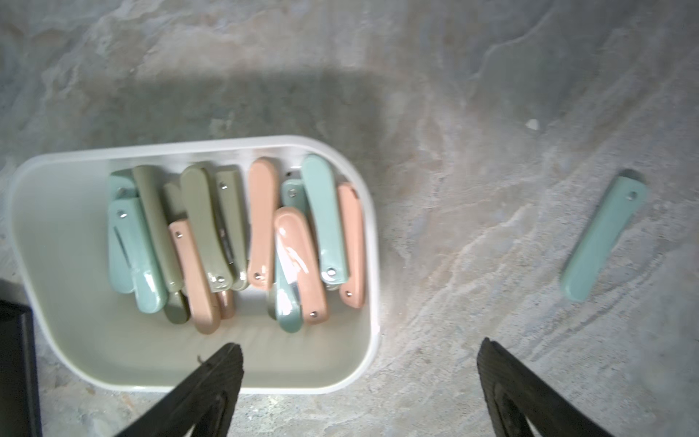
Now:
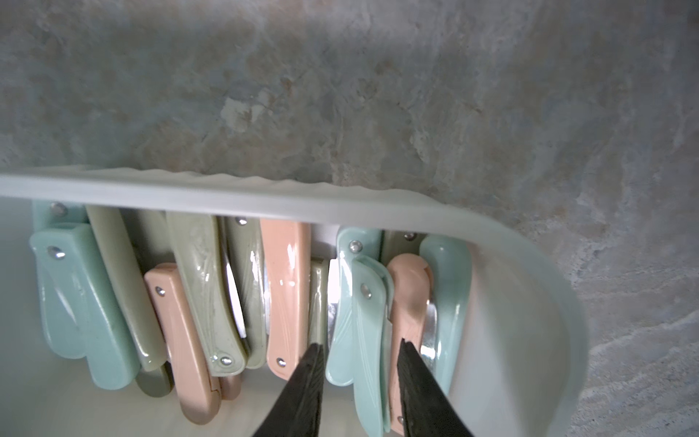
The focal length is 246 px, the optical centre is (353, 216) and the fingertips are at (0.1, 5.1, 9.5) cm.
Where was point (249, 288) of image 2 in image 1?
[232, 233]
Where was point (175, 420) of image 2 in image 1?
[190, 336]
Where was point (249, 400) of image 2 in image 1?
[241, 322]
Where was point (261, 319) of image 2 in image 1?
[242, 253]
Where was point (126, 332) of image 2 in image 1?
[158, 268]
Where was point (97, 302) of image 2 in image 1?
[142, 246]
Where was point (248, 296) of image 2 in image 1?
[232, 239]
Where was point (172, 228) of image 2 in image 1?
[184, 190]
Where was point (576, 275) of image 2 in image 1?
[434, 196]
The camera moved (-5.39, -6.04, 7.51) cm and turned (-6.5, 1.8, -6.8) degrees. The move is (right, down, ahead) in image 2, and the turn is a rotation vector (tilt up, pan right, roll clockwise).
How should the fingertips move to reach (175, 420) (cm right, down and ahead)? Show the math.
In image 1: (190, 336)
Lens distortion: small
Without the rotation = (190, 336) rotated by (6.5, -1.8, 6.8) degrees = (175, 286)
Shift in y = 286 - 420 = -134 px
Pixels from centre = 286 - 216 = 70 px
Depth = (focal length * move down - pixels from centre * move ahead) / shift = (246 * (-6.04) - 70 * 7.51) / (-134) = (-1485.84 - 525.7) / (-134) = -2011.54 / (-134) = 15.0 cm
Right of the camera: about -10.9 cm
Down from the camera: about 11.6 cm
From the fingertips = (right, down, depth) - fingertips = (-10.9, 11.6, 15.0) - (0.1, 5.1, 9.5) = (-11.0, 6.5, 5.5) cm
Between the fingers? no
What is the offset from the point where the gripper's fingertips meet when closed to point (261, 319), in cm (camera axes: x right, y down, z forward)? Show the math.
In image 1: (242, 253)
Lens distortion: small
Without the rotation = (242, 253) rotated by (6.5, -1.8, 6.8) degrees = (231, 211)
Shift in y = 211 - 319 = -108 px
Pixels from centre = 211 - 216 = -5 px
Depth = (focal length * move down - pixels from centre * move ahead) / shift = (246 * (-6.04) - (-5) * 7.51) / (-108) = (-1485.84 - (-37.55)) / (-108) = -1448.29 / (-108) = 13.4 cm
Right of the camera: about -5.1 cm
Down from the camera: about 5.3 cm
From the fingertips = (right, down, depth) - fingertips = (-5.1, 5.3, 13.4) - (0.1, 5.1, 9.5) = (-5.2, 0.2, 3.9) cm
Between the fingers? no
